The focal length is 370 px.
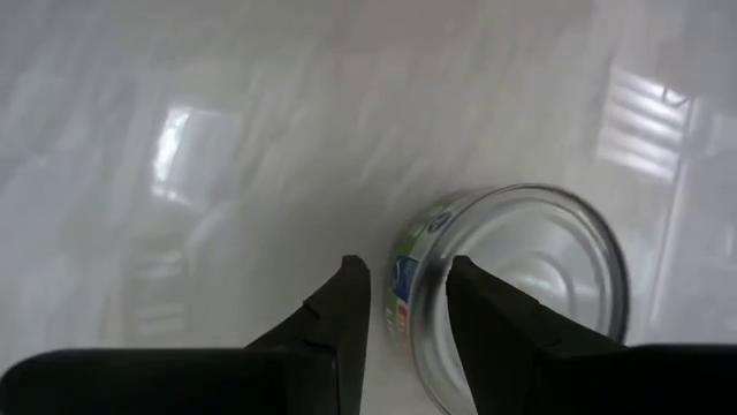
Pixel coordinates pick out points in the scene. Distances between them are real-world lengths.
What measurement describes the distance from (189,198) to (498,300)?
10.5 centimetres

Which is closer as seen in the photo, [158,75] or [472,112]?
[158,75]

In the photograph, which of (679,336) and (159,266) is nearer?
(159,266)

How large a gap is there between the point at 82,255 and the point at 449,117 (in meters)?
0.141

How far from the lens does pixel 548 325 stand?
0.212 feet

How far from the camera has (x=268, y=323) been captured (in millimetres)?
138

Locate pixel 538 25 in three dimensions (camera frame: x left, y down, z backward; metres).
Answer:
(-0.075, -0.083, -0.166)

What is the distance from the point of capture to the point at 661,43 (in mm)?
188

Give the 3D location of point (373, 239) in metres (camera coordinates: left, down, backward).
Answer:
(-0.001, 0.011, -0.148)

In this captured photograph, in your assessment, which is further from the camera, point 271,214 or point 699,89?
point 699,89

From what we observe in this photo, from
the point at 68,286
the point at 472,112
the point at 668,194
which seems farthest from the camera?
the point at 668,194

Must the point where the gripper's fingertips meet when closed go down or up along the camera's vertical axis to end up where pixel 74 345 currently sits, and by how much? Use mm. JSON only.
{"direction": "down", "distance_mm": 24}

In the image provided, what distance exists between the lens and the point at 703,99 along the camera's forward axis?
198mm

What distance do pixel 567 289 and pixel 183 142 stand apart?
15.1 cm

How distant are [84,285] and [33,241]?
0.020 meters

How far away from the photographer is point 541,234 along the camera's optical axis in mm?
141

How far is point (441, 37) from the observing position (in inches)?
5.99

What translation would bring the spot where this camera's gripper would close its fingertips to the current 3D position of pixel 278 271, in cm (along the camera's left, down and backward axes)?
(4.5, 0.3, -2.8)

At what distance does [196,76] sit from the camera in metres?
0.126

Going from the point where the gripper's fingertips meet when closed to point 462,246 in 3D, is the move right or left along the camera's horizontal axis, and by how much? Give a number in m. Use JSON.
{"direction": "right", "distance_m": 0.021}

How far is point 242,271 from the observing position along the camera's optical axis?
0.134m

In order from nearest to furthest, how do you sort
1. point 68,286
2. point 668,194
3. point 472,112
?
point 68,286 < point 472,112 < point 668,194

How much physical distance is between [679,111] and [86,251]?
0.273 meters

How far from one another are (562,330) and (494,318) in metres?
0.013

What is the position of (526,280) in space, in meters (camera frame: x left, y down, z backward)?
(-0.058, 0.026, -0.139)

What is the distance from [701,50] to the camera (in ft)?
0.643

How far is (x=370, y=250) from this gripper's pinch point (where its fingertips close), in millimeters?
40
